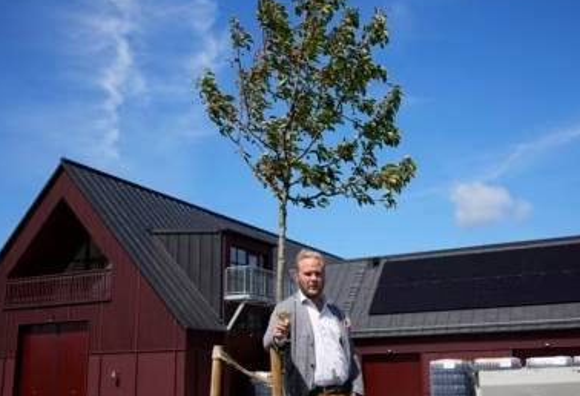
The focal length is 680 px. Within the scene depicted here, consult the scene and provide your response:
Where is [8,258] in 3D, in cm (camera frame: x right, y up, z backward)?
(-1137, -245, -2766)

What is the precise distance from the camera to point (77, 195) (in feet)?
85.6

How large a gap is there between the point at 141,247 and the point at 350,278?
10638mm

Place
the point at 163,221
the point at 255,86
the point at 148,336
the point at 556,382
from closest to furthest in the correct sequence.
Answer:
the point at 255,86 → the point at 556,382 → the point at 148,336 → the point at 163,221

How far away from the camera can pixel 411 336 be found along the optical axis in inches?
1054

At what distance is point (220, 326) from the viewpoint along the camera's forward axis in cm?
2459

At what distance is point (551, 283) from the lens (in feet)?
84.8

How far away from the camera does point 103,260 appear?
89.6 feet

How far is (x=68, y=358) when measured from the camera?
25302 mm

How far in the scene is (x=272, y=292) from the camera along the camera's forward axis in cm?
2759

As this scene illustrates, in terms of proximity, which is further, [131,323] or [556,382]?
[131,323]

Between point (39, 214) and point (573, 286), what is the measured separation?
67.9 feet

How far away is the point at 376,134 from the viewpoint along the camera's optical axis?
32.8ft

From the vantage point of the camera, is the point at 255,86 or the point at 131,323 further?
the point at 131,323

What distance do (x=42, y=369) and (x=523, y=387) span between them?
18.5 metres

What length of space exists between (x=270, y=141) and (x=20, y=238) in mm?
20750

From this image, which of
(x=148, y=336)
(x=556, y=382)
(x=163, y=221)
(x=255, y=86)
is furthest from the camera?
(x=163, y=221)

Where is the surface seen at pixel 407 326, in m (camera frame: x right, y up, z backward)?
(4.67, -5.11, -27.13)

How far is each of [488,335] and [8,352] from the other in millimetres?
18352

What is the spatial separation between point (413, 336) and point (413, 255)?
5.42m

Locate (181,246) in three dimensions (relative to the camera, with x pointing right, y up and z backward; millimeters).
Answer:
(-4190, -1875, -26478)

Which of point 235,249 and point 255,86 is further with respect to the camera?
point 235,249

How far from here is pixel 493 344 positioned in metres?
25.0
